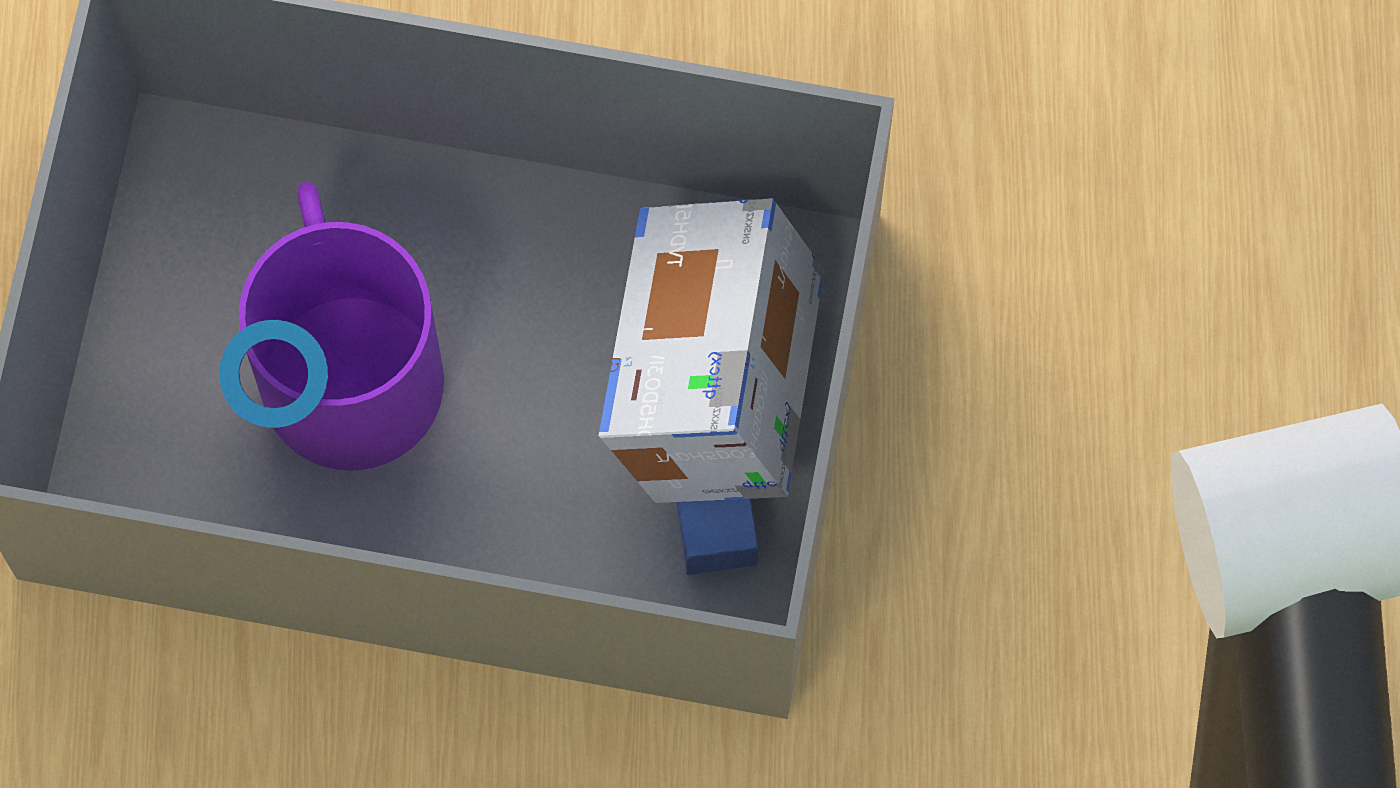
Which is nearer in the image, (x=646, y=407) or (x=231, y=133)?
(x=646, y=407)

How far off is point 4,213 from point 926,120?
46.1 centimetres

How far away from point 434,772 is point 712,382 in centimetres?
23.8

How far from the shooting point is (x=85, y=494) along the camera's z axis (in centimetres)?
222.2

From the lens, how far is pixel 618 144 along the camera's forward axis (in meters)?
2.221

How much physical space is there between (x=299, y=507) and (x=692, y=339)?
0.223 metres

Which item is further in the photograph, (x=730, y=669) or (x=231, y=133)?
(x=231, y=133)

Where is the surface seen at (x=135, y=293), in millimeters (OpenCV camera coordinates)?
(-279, -50, 2251)

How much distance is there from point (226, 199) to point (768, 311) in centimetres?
29.6

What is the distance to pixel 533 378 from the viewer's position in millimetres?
2239

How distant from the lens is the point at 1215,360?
7.366ft

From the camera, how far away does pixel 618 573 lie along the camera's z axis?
2.212 meters

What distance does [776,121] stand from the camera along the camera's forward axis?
7.046ft

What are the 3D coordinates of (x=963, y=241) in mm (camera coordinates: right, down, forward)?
(131, -76, 2262)

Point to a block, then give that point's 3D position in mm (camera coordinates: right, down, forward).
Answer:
(717, 535), at (8, 68, 2181)

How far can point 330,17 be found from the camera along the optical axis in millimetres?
2124

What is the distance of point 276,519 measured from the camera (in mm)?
2219

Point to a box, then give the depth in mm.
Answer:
(712, 351), 2133 mm
